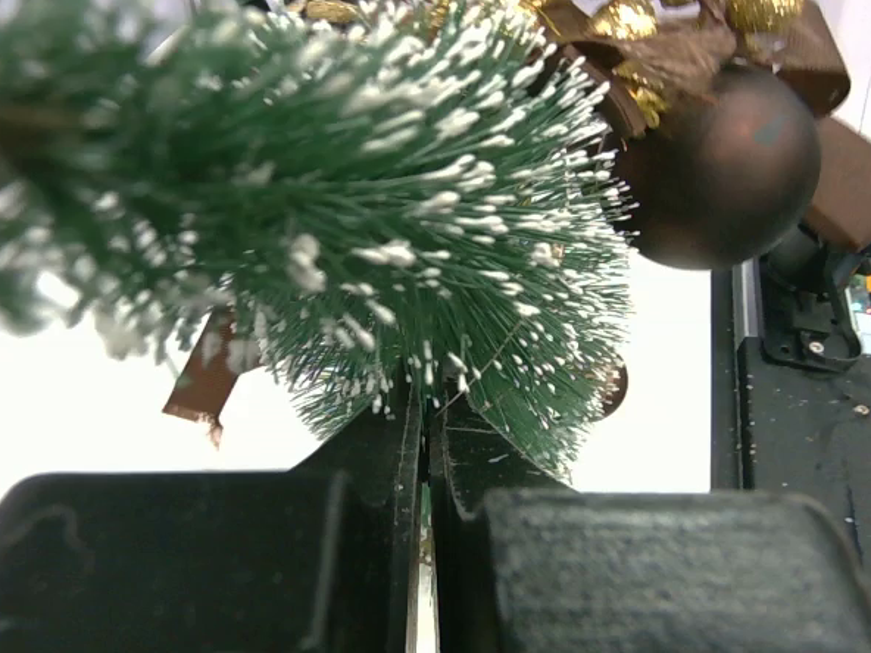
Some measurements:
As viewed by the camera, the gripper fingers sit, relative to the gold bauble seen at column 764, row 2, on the left.
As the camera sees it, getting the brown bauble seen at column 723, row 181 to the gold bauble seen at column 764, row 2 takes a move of 10 millimeters right, 38 millimeters up and 2 millimeters forward.
